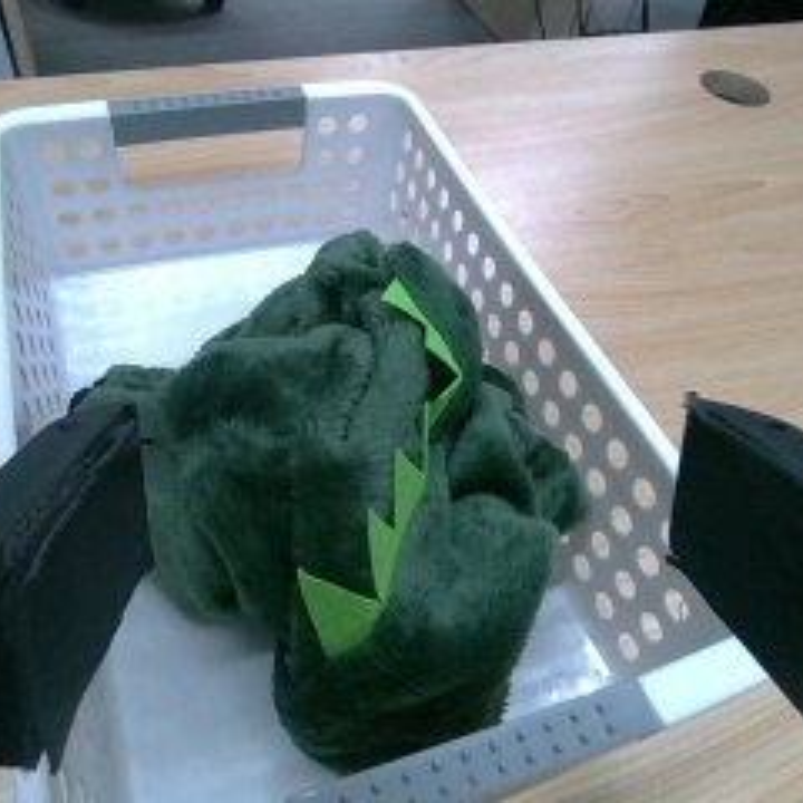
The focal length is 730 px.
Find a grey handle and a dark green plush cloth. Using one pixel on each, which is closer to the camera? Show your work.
Grey handle: pixel (249, 108), depth ≈ 29.5 cm
Dark green plush cloth: pixel (282, 423), depth ≈ 18.1 cm
Compare the depths: 18.1 < 29.5
Closer to the camera: dark green plush cloth
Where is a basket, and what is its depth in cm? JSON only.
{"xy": [128, 262], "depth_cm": 32.6}
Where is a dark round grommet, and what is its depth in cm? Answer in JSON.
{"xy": [727, 85], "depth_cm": 50.4}
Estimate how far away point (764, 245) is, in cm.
38.8
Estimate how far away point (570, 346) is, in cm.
22.8
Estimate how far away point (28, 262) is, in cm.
27.4
